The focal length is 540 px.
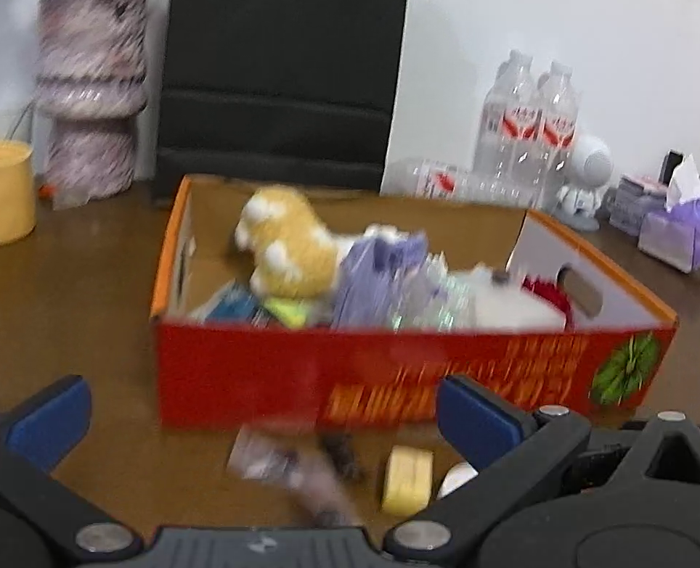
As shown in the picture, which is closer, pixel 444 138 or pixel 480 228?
pixel 480 228

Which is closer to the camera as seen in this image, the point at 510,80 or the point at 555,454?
the point at 555,454

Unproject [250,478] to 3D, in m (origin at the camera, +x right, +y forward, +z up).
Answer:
(-0.046, 0.250, -0.095)

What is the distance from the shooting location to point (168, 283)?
267 mm

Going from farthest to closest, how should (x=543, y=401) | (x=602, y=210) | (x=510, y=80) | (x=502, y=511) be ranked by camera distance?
(x=602, y=210), (x=510, y=80), (x=543, y=401), (x=502, y=511)

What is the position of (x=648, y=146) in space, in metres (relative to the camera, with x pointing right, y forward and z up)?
(0.518, 0.810, 0.221)

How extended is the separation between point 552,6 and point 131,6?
0.569 meters

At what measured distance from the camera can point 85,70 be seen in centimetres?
47.3

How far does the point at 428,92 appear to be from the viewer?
69.5cm

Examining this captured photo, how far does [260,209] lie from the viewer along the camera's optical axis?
1.295 feet

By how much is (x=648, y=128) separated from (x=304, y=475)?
83.7cm

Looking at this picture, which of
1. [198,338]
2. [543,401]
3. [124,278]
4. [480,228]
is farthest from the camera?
[480,228]

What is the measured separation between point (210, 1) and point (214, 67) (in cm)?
7.2

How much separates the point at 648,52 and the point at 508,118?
328mm

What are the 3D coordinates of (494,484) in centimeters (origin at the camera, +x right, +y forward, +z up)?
(2.3, 7.7, -3.0)

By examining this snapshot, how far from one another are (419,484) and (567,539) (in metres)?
0.201

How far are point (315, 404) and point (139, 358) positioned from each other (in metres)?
0.122

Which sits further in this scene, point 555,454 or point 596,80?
point 596,80

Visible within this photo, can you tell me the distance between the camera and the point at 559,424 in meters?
0.096

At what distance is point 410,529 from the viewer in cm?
6.6

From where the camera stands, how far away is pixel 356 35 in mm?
534

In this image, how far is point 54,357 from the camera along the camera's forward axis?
0.984 ft

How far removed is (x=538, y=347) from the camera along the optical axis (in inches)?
11.38
